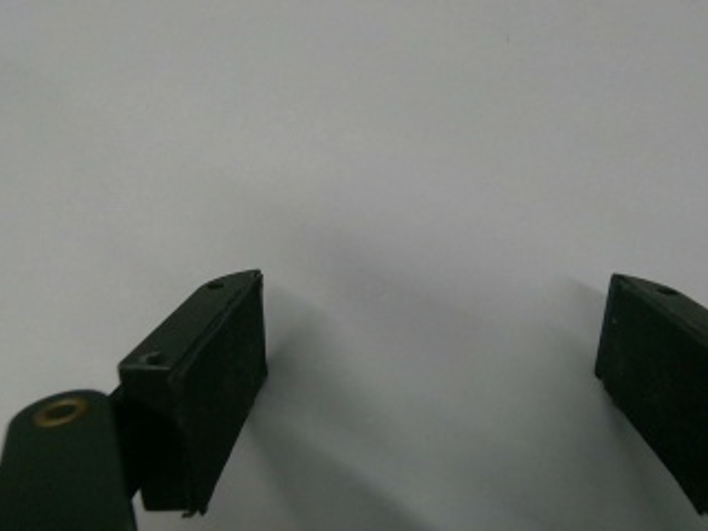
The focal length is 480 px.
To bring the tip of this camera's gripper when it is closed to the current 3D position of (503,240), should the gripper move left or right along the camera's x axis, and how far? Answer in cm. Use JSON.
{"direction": "right", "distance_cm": 2.2}

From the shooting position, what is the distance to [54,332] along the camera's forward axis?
11.5 centimetres

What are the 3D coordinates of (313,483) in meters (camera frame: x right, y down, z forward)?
(-0.008, 0.043, 0.096)

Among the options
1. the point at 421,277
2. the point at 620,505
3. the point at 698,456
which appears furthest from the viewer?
the point at 421,277

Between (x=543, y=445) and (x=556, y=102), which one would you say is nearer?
(x=543, y=445)

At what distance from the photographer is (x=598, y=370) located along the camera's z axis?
10.1 centimetres

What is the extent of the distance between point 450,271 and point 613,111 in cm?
7.7

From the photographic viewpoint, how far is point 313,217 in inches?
5.01

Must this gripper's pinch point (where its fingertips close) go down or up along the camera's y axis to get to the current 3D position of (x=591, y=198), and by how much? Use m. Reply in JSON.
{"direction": "up", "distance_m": 0.025}

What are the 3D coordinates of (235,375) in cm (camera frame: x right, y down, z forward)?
(-1.9, 1.7, 7.7)

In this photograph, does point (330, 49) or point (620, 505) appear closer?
point (620, 505)

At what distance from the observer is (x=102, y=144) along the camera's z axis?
5.66 inches

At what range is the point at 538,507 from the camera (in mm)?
91

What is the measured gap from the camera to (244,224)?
5.01 inches

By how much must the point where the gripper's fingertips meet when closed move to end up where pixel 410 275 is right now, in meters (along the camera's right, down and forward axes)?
(-0.002, -0.004, 0.006)

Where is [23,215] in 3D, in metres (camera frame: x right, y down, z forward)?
(-0.087, -0.013, 0.132)

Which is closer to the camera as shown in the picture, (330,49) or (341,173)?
(341,173)

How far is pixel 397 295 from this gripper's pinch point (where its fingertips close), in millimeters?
7

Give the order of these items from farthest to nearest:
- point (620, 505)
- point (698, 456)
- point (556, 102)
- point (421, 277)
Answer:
1. point (556, 102)
2. point (421, 277)
3. point (620, 505)
4. point (698, 456)

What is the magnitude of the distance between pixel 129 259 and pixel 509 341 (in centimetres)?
9.5

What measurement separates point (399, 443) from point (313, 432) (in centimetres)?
1.8

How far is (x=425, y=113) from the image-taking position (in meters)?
0.144

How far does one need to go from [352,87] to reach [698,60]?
114mm

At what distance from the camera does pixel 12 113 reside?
0.499ft

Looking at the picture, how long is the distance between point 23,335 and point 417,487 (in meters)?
0.095

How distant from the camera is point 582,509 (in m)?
0.090

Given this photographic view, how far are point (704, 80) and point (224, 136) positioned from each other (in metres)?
0.151
